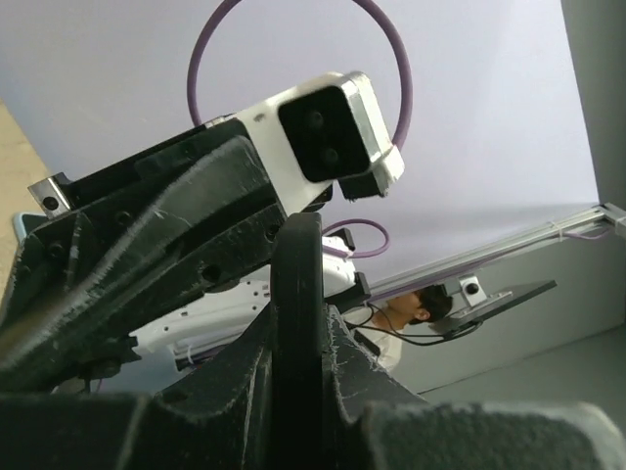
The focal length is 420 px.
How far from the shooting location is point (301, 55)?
2.264ft

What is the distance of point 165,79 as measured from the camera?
68.9 cm

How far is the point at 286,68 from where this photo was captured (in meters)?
0.695

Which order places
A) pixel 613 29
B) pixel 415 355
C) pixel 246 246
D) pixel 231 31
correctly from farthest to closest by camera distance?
pixel 415 355 → pixel 613 29 → pixel 231 31 → pixel 246 246

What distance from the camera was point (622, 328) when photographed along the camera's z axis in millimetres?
3011

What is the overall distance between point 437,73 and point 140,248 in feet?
2.277

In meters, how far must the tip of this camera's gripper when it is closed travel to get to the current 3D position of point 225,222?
0.052

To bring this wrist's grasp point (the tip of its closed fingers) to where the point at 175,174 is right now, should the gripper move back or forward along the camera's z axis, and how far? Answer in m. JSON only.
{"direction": "forward", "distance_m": 0.031}

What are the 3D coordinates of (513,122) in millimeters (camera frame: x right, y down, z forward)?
(366, -205, 756)

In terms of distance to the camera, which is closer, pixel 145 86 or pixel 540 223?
pixel 145 86

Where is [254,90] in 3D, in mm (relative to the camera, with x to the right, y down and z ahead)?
(-97, -241, 706)

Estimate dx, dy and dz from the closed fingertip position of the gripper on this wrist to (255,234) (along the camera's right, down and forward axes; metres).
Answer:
(-0.021, -0.026, 0.033)

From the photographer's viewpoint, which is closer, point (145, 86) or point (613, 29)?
point (145, 86)

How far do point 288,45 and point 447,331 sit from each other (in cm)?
54.3

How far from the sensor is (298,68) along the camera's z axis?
0.697 m

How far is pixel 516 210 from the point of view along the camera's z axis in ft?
2.680

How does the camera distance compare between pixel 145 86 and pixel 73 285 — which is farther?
pixel 145 86

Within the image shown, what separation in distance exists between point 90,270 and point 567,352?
11.696 feet

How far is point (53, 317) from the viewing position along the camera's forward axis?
12.8 centimetres

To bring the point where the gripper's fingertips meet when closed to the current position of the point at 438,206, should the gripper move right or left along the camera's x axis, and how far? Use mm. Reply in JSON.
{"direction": "right", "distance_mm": 248}

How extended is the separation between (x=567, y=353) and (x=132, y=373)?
321.1 cm

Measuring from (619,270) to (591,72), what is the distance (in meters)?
1.434

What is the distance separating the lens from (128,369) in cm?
72.8

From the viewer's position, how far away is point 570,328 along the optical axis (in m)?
2.953

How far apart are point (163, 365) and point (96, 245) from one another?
0.747 metres

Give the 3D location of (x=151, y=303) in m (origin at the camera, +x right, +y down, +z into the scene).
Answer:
(-0.058, 0.024, 0.151)

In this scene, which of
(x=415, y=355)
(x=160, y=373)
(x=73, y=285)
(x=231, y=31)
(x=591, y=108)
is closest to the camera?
(x=73, y=285)
